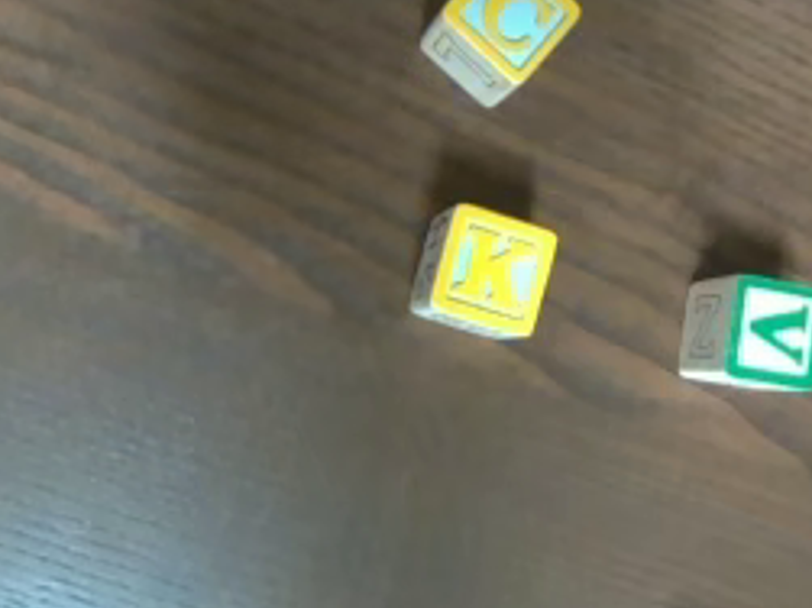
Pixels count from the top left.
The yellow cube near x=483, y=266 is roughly 3 centimetres across.
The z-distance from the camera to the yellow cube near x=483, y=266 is 29 centimetres.
